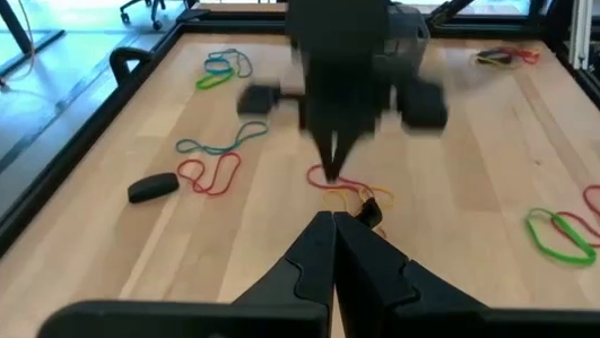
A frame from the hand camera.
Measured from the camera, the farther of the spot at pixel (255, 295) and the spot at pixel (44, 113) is the spot at pixel (44, 113).
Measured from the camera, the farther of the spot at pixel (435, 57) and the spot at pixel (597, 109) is the spot at pixel (435, 57).
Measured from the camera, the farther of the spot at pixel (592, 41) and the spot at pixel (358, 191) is the spot at pixel (592, 41).
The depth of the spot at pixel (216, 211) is 41.0 centimeters.
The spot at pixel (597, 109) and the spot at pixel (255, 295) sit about 66.3 centimeters from each other.
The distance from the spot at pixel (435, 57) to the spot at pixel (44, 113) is 228.3 centimeters.
